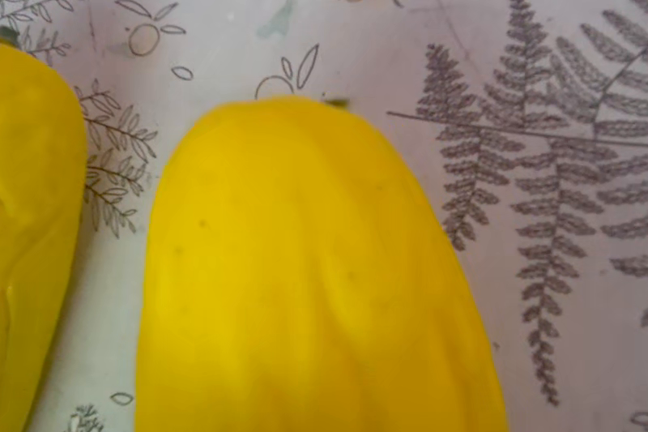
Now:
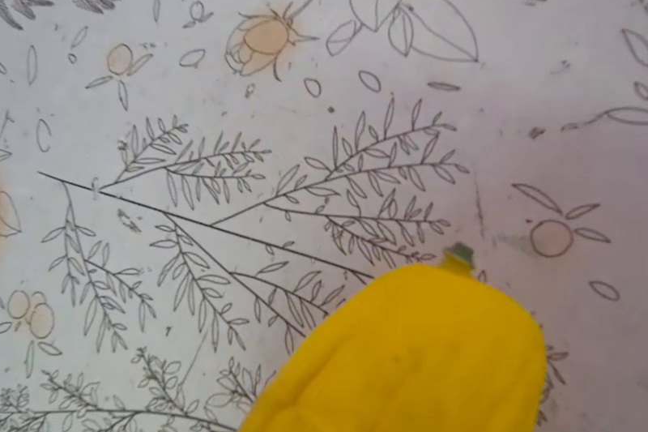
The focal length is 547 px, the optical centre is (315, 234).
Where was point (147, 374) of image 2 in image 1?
out of view
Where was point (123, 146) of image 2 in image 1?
out of view
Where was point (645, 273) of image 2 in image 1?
[210, 52]
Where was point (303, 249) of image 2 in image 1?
out of view
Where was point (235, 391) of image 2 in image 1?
out of view
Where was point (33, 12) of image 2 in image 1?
out of view
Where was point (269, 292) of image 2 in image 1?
out of view
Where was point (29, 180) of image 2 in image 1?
out of view
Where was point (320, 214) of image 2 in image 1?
out of view
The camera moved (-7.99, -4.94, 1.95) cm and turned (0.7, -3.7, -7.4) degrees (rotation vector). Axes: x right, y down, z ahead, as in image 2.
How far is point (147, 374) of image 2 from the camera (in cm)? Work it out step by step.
In image 1: out of view, so can't triangulate
Estimated depth: about 14.6 cm
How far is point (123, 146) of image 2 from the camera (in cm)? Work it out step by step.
In image 1: out of view, so can't triangulate
Estimated depth: about 16.2 cm
